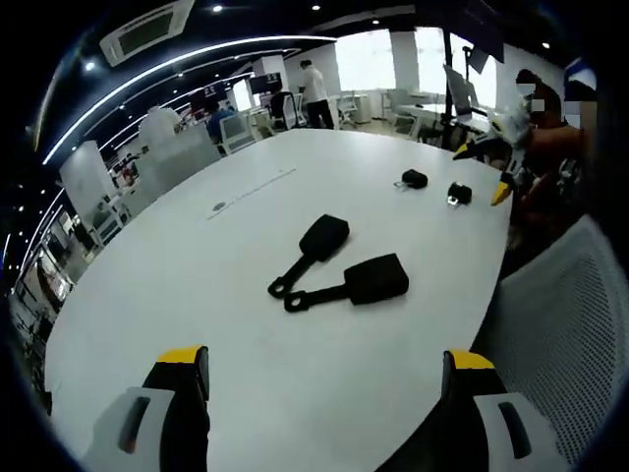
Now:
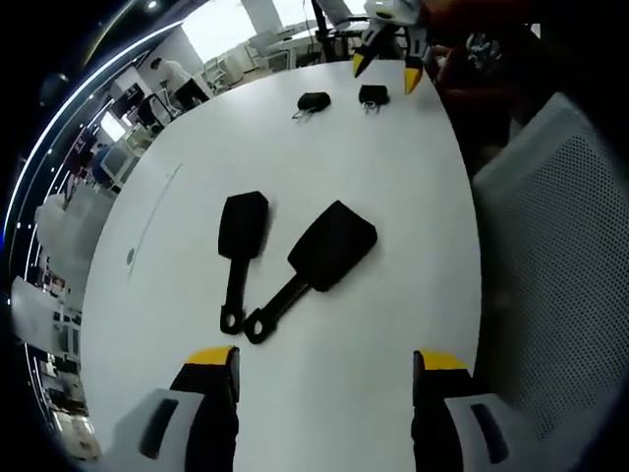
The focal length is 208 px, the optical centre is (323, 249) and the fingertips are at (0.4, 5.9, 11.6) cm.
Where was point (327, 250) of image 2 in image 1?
[372, 277]
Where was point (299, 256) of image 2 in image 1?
[351, 274]
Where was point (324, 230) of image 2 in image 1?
[376, 266]
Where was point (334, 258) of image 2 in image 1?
[374, 284]
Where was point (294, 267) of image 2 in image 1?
[345, 279]
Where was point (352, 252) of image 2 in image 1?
[387, 287]
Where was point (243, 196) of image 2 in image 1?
[335, 219]
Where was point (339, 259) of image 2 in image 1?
[377, 286]
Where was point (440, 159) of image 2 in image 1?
[482, 260]
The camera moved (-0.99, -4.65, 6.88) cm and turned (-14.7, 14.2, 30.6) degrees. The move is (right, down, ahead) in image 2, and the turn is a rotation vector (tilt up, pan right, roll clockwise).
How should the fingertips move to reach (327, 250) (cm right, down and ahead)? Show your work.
Match in image 1: (372, 277)
Lens distortion: small
Without the rotation = (372, 277) rotated by (14.7, -14.2, -30.6) degrees = (315, 211)
Disparity in y = 211 - 250 = -39 px
Pixels from centre = 211 - 249 = -38 px
Depth = (focal length * move down - pixels from centre * move ahead) / disparity = (208 * (-4.65) - (-38) * 6.88) / (-39) = (-967.2 - (-261.44)) / (-39) = -705.76 / (-39) = 18.1 cm
Right of the camera = (x - centre x) * depth / focal length = (327 - 323) * 18.1 / 208 = 0.3 cm
Down from the camera = (y - centre y) * depth / focal length = (250 - 249) * 18.1 / 208 = 0.1 cm
Offset = (right, down, depth) - fingertips = (0.3, 0.1, 18.1) - (0.4, 5.9, 11.6) = (-0.1, -5.8, 6.5) cm
Between the fingers? no
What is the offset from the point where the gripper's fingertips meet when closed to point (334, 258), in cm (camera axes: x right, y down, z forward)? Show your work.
Match in image 1: (374, 284)
Lens distortion: small
Without the rotation = (374, 284) rotated by (14.7, -14.2, -30.6) degrees = (320, 216)
Disparity in y = 216 - 258 = -42 px
Pixels from centre = 216 - 249 = -33 px
Depth = (focal length * move down - pixels from centre * move ahead) / disparity = (208 * (-4.65) - (-33) * 6.88) / (-42) = (-967.2 - (-227.04)) / (-42) = -740.16 / (-42) = 17.6 cm
Right of the camera = (x - centre x) * depth / focal length = (334 - 323) * 17.6 / 208 = 0.9 cm
Down from the camera = (y - centre y) * depth / focal length = (258 - 249) * 17.6 / 208 = 0.8 cm
Offset = (right, down, depth) - fingertips = (0.9, 0.8, 17.6) - (0.4, 5.9, 11.6) = (0.5, -5.1, 6.0) cm
Between the fingers? no
